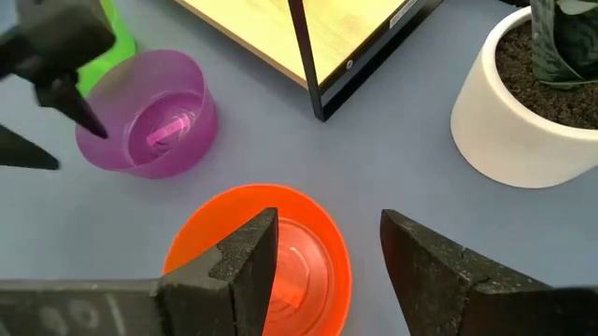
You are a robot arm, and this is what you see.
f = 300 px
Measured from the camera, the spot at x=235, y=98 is 288 millimetres away.
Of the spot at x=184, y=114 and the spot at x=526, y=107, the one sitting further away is the spot at x=184, y=114.
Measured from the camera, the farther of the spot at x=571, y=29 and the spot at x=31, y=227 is the spot at x=31, y=227.
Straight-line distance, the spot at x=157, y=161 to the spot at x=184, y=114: 73 millimetres.
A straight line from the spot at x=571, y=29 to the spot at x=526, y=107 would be 44 millimetres long.
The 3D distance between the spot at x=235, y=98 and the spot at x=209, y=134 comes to 48 millimetres.
